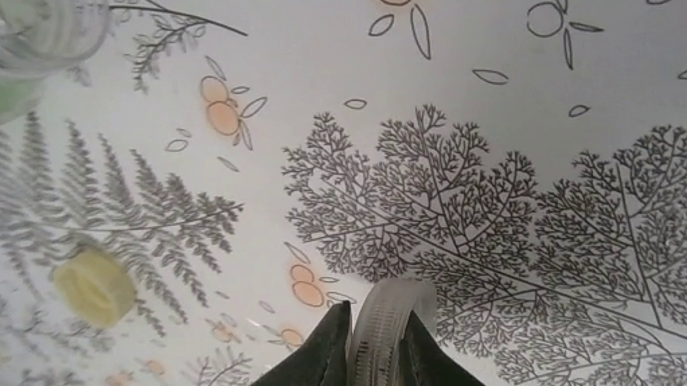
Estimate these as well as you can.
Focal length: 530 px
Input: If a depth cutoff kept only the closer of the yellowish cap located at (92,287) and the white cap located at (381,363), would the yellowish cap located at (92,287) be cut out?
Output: yes
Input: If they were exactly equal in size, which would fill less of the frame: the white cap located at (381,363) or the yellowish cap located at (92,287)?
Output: the yellowish cap
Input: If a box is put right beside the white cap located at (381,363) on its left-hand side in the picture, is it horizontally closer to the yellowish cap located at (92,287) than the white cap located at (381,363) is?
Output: yes
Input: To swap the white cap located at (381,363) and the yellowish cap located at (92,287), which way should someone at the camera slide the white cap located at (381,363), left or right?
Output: left
